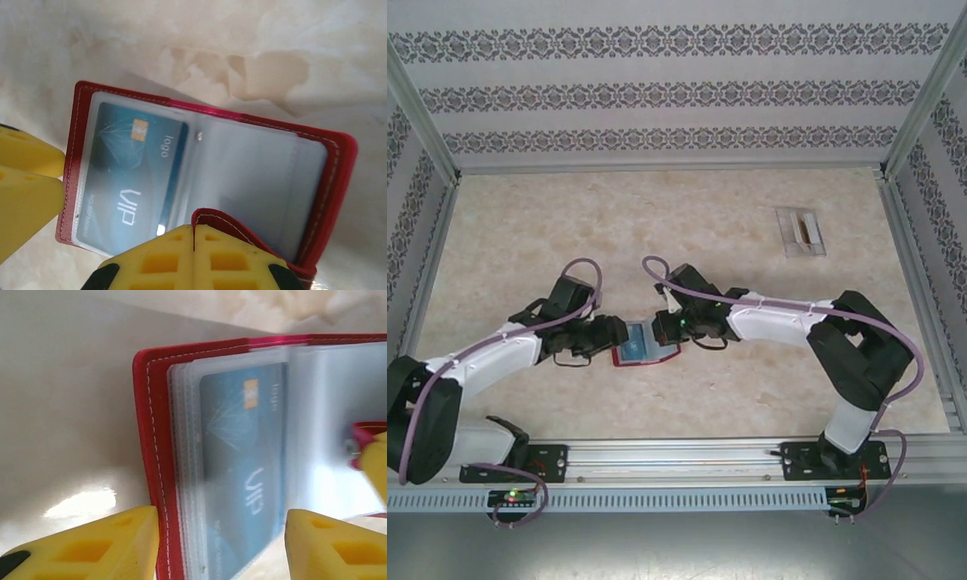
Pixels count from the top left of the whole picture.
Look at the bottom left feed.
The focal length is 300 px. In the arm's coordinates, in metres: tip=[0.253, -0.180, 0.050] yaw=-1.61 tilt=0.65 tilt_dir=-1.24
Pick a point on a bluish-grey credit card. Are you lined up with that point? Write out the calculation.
Bluish-grey credit card: at (241, 448)
Going straight down, the gripper lands at: (201, 504)
Gap right in the picture ~ 0.019 m
Gap up in the picture ~ 0.016 m
Picture right, in the arm's axes = (cos(yaw), sin(yaw)) = (cos(-1.61), sin(-1.61)) = (-0.039, -0.999)
Picture up, in the arm's axes = (-sin(yaw), cos(yaw)) = (0.999, -0.039)
Move = gap right * picture right + gap up * picture up = 0.019 * (-0.039, -0.999) + 0.016 * (0.999, -0.039) = (0.015, -0.020) m
Goal = tip + move = (0.253, -0.180) + (0.015, -0.020) = (0.268, -0.200) m
Distance to move = sqrt(0.015**2 + (-0.020)**2) = 0.025 m
Lined up (within 0.02 m)? 0.025 >= 0.02, so no
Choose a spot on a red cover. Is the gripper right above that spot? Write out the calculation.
Red cover: at (153, 456)
Going straight down, the gripper lands at: (201, 504)
Gap right in the picture ~ -0.017 m
Gap up in the picture ~ 0.021 m
Picture right, in the arm's axes = (cos(yaw), sin(yaw)) = (cos(-1.61), sin(-1.61)) = (-0.039, -0.999)
Picture up, in the arm's axes = (-sin(yaw), cos(yaw)) = (0.999, -0.039)
Move = gap right * picture right + gap up * picture up = -0.017 * (-0.039, -0.999) + 0.021 * (0.999, -0.039) = (0.022, 0.016) m
Goal = tip + move = (0.253, -0.180) + (0.022, 0.016) = (0.275, -0.164) m
Distance to move = sqrt(0.022**2 + 0.016**2) = 0.027 m
Lined up (within 0.02 m)? 0.027 >= 0.02, so no
